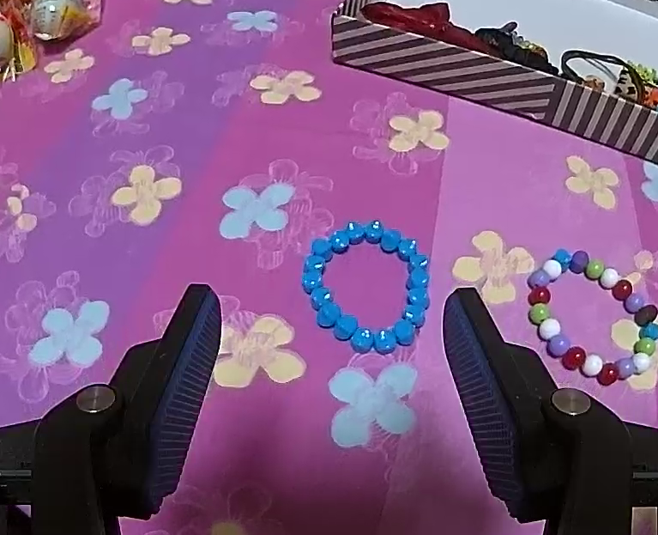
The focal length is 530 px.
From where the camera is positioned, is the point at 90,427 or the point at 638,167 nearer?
the point at 90,427

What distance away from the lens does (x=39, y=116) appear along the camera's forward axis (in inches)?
11.98

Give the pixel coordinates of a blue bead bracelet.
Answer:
(367, 288)

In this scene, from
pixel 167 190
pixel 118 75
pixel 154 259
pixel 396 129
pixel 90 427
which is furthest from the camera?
pixel 118 75

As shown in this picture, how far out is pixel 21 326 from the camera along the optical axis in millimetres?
221

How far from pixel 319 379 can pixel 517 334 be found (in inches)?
3.49

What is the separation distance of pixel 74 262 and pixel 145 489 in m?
0.20

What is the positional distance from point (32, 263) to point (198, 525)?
0.15 meters

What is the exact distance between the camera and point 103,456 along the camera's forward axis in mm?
73

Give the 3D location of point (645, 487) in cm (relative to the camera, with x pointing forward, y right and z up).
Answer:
(6.9, 5.0, -3.8)

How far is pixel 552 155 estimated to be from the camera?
0.29 m

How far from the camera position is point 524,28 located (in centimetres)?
36.1

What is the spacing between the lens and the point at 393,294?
9.29 inches

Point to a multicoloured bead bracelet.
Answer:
[594, 326]

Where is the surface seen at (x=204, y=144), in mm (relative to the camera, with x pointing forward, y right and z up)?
(289, -71, 68)

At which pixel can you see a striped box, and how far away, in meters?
(560, 107), 0.283 meters

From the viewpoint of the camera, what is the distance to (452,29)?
0.949 ft

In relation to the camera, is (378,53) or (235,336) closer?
(235,336)

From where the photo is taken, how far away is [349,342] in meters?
0.22

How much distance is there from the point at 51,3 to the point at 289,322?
30.6 centimetres
